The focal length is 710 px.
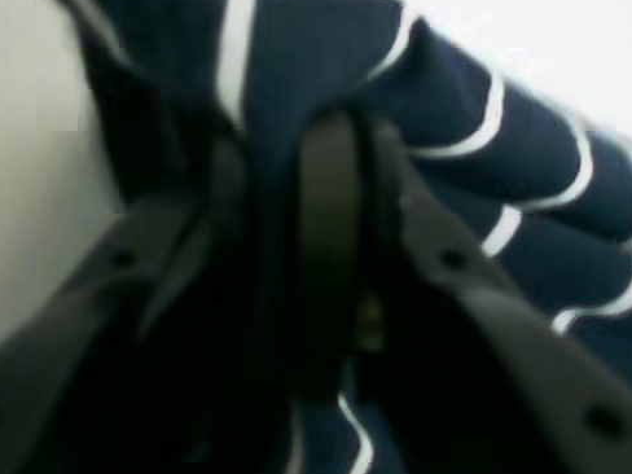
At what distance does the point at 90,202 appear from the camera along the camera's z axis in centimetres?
17.8

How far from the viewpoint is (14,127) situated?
17.5cm

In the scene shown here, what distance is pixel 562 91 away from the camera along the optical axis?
22.8 cm

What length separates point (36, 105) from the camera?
0.581ft

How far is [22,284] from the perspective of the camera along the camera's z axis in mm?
170

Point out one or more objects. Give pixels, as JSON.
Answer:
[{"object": "t-shirt", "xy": [233, 39]}]

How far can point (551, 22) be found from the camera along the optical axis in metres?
0.231
